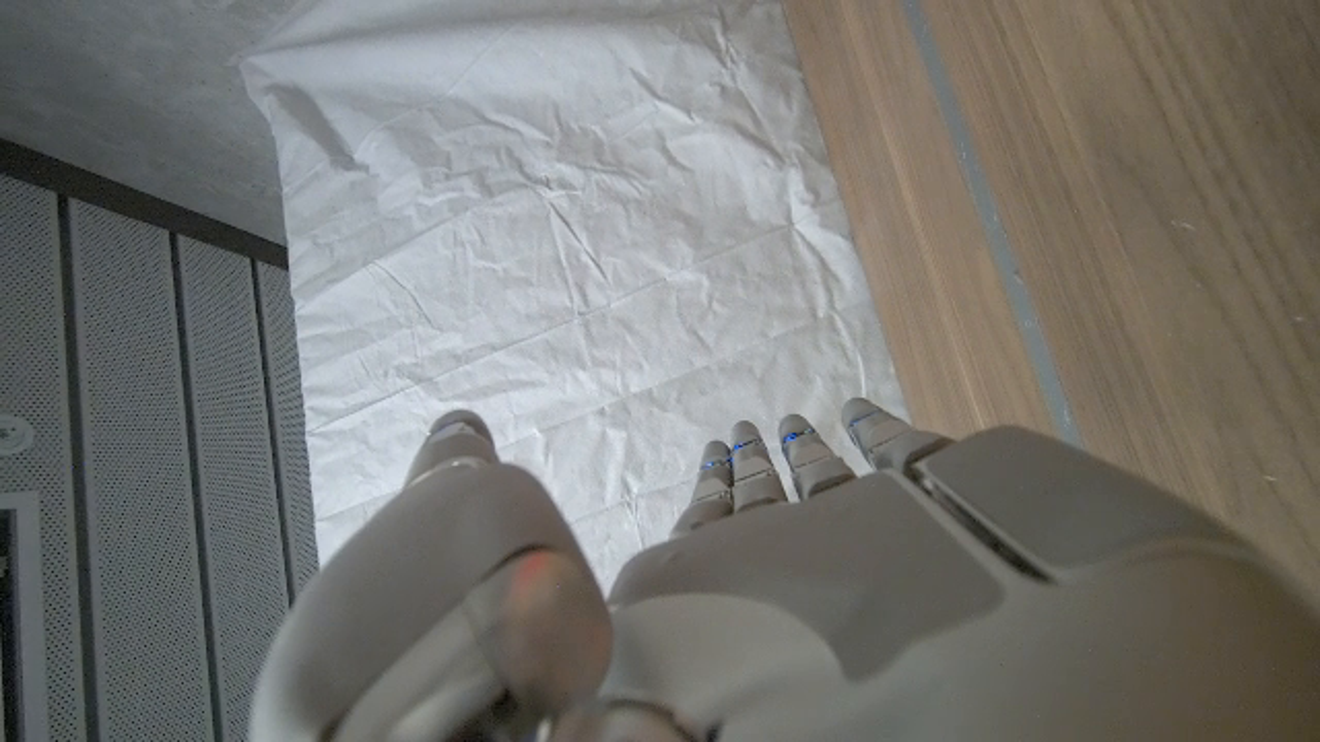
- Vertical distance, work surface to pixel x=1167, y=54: 0.0 cm
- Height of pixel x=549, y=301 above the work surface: 39.3 cm
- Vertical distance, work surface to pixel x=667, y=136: 18.2 cm
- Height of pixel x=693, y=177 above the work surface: 16.3 cm
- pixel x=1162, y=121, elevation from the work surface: 0.0 cm
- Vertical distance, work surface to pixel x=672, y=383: 25.2 cm
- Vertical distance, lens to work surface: 15.4 cm
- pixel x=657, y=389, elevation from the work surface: 27.3 cm
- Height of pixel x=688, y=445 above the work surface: 25.1 cm
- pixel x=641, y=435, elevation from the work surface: 30.6 cm
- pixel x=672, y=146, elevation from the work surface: 17.9 cm
